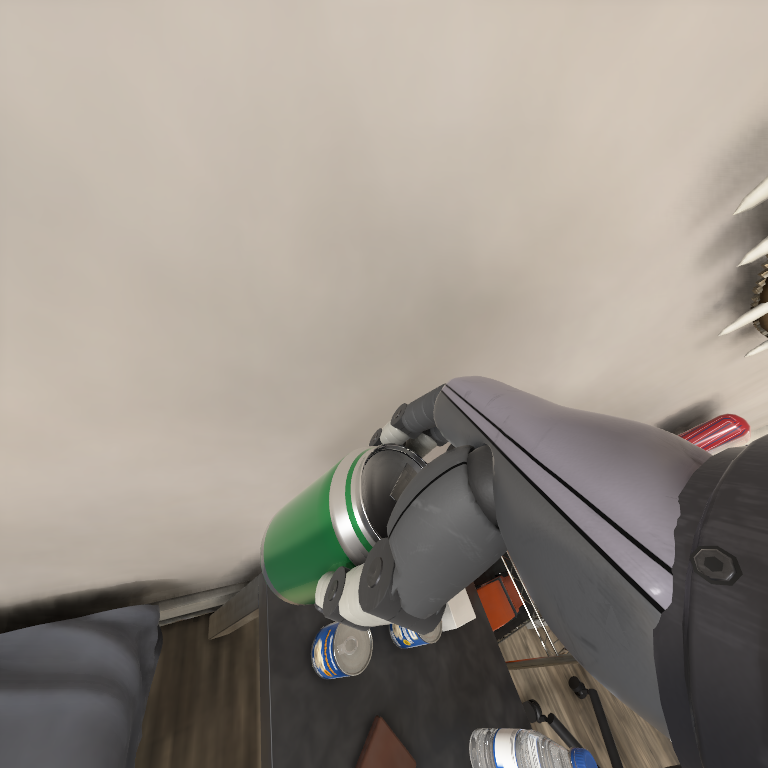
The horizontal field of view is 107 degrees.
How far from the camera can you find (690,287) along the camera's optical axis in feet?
0.834

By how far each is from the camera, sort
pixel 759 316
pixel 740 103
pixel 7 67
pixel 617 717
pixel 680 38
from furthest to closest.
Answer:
1. pixel 617 717
2. pixel 759 316
3. pixel 740 103
4. pixel 680 38
5. pixel 7 67

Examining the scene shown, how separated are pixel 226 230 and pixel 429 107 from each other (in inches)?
3.69

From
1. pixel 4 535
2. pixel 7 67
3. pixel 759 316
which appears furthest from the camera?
pixel 759 316

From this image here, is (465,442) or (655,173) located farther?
(655,173)

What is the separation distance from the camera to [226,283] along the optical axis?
135 mm

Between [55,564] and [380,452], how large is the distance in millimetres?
435

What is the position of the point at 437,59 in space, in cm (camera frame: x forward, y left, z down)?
(9.8, -1.9, -11.3)

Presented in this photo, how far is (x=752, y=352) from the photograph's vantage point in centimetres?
36.4

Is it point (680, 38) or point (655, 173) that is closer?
point (680, 38)

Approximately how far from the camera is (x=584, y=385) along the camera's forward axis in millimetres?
357

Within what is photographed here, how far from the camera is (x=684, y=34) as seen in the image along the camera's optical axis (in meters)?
0.112

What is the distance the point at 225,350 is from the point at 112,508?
22.8cm

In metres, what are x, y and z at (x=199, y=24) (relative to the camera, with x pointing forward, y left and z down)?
(0.079, 0.052, -0.101)

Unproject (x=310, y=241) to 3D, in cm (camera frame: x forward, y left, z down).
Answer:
(13.2, 3.4, -6.7)

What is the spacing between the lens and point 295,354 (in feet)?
0.595

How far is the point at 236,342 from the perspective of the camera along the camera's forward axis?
0.531ft

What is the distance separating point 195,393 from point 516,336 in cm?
24.3

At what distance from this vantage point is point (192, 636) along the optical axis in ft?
2.301

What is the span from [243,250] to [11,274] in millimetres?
85

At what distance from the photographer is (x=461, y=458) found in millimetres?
76

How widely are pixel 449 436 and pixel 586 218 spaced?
0.163 metres

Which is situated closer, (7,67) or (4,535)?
(7,67)
